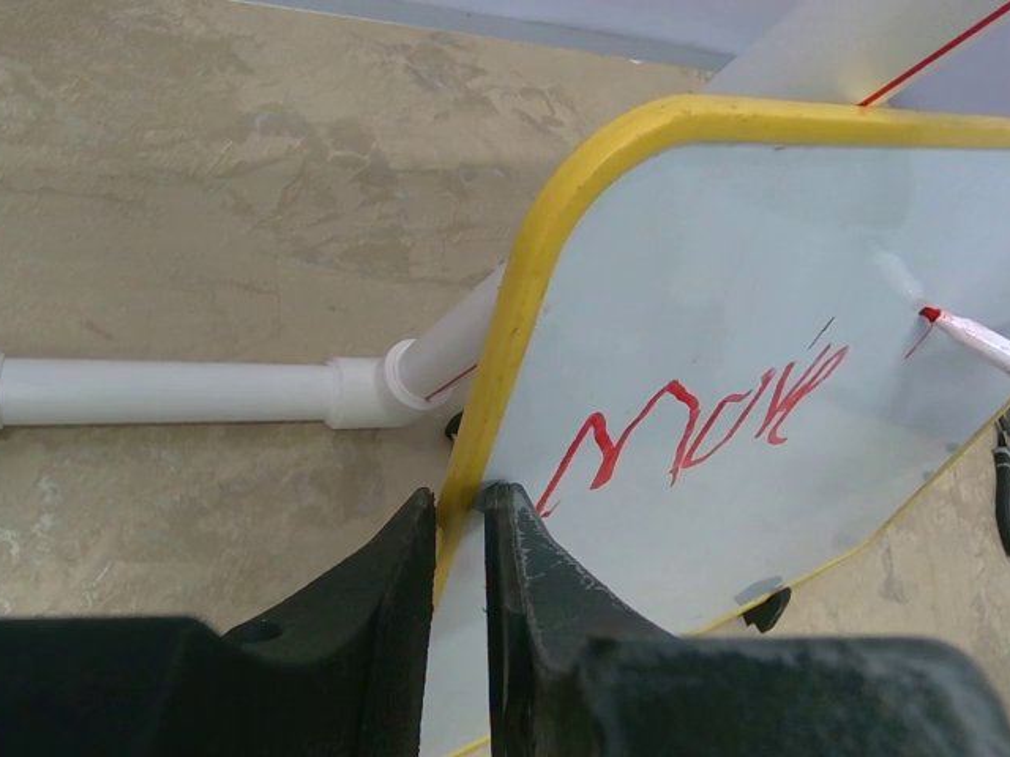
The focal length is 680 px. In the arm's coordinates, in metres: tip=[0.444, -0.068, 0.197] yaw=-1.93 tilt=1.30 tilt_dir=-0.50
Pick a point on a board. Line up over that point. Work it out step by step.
Board: at (721, 409)
Going straight down, the gripper lands at: (471, 495)
Offset right in the picture ~ 0.067 m
Offset up in the picture ~ 0.028 m
Picture right, in the arm's axes = (cos(yaw), sin(yaw)) = (cos(-1.93), sin(-1.93)) = (-0.352, -0.936)
Picture up, in the arm's axes = (-sin(yaw), cos(yaw)) = (0.936, -0.352)
Move = offset right * picture right + offset up * picture up = 0.067 * (-0.352, -0.936) + 0.028 * (0.936, -0.352) = (0.003, -0.073) m
New position = tip + move = (0.444, -0.068) + (0.003, -0.073) = (0.447, -0.141) m
Distance to move = sqrt(0.003**2 + (-0.073)**2) = 0.073 m
Already lined up (within 0.02 m)? 0.073 >= 0.02, so no
